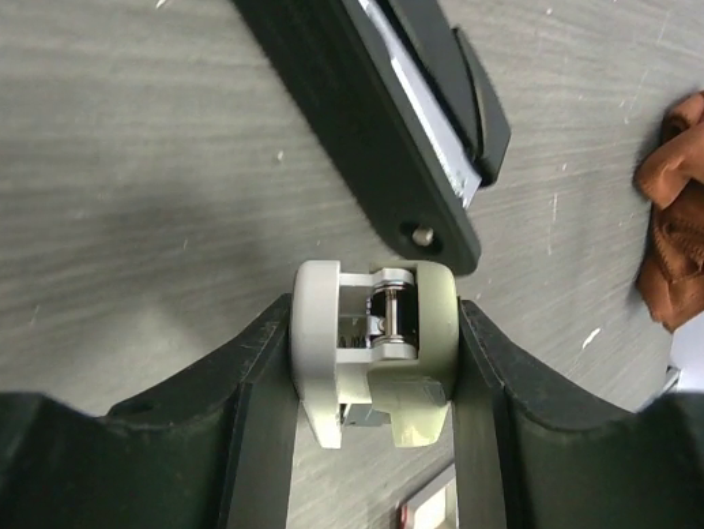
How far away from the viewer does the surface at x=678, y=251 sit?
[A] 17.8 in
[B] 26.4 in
[A] 17.8 in
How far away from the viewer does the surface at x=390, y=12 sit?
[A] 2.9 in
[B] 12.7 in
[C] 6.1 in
[C] 6.1 in
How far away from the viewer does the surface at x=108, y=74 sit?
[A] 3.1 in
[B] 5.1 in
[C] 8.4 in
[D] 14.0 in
[B] 5.1 in
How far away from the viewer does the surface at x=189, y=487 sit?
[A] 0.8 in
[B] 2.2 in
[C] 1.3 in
[C] 1.3 in
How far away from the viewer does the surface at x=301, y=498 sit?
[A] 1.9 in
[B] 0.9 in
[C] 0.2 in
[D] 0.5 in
[A] 1.9 in
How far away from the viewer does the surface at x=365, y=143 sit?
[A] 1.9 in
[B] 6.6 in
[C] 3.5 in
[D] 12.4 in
[B] 6.6 in
